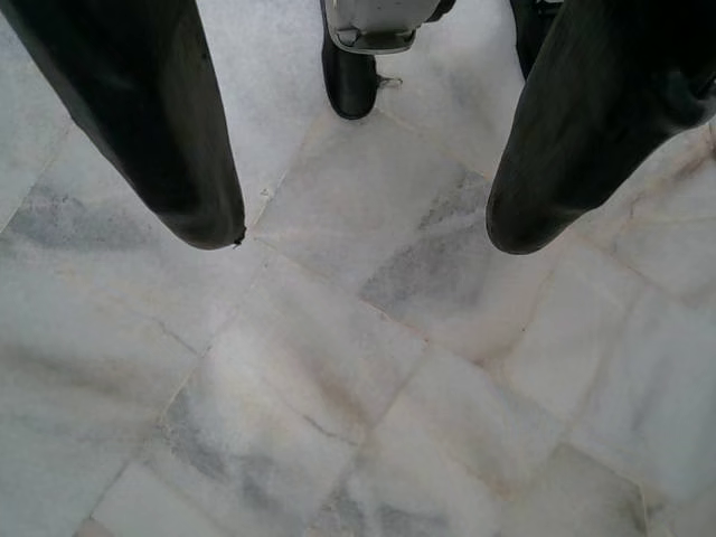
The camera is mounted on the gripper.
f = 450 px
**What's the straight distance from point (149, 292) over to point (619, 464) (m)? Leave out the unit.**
0.777

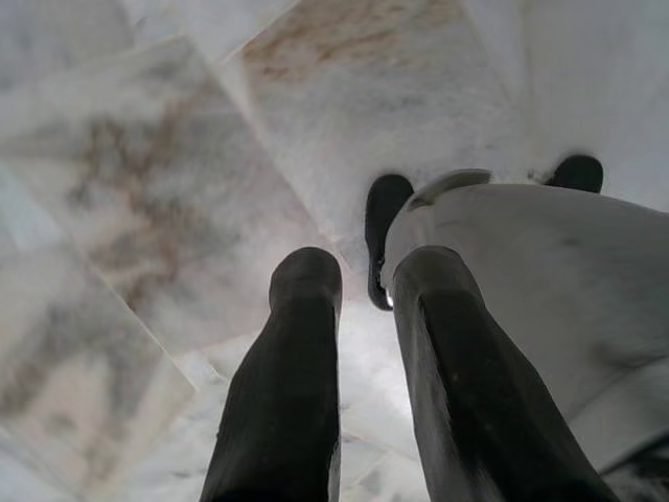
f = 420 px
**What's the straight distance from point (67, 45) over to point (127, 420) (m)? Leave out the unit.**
0.552

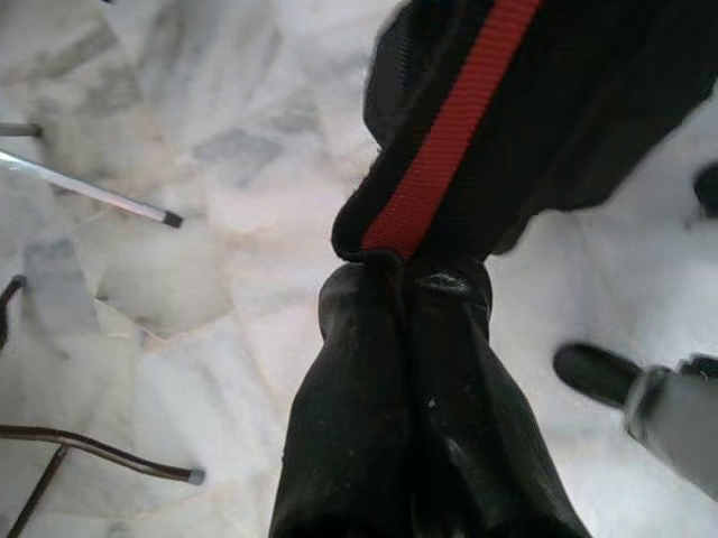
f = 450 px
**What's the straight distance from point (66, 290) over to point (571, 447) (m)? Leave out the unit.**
0.968

